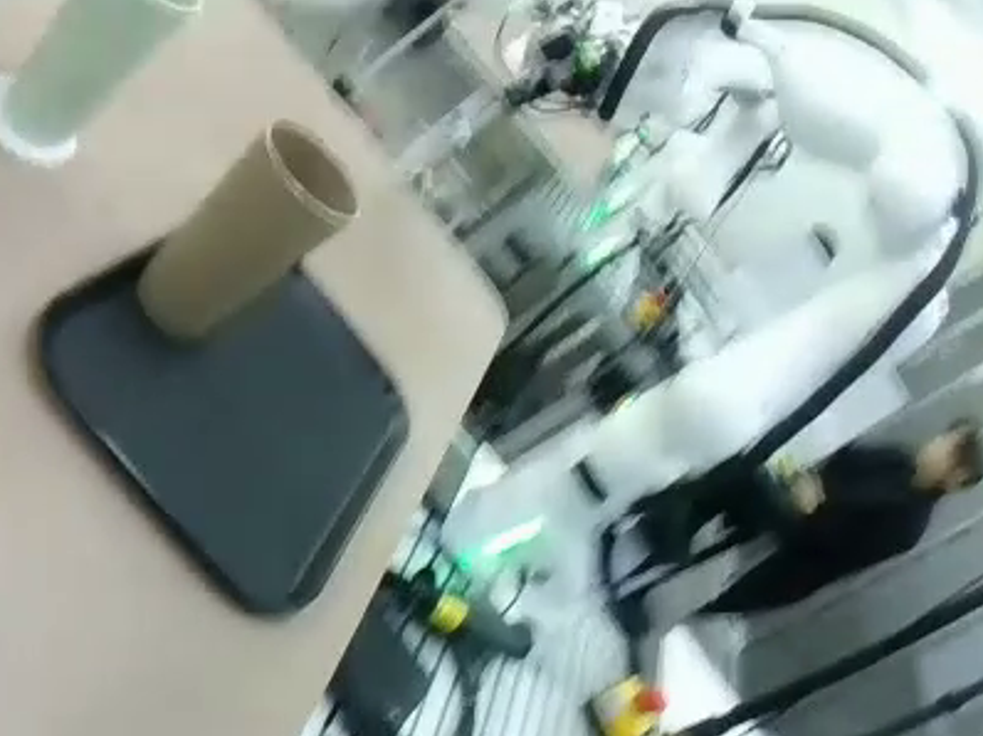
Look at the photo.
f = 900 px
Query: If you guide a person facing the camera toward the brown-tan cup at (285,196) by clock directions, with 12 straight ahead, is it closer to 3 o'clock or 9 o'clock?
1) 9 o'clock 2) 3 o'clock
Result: 2)
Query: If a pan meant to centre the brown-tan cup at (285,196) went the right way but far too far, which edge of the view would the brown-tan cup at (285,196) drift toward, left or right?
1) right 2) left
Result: 1)
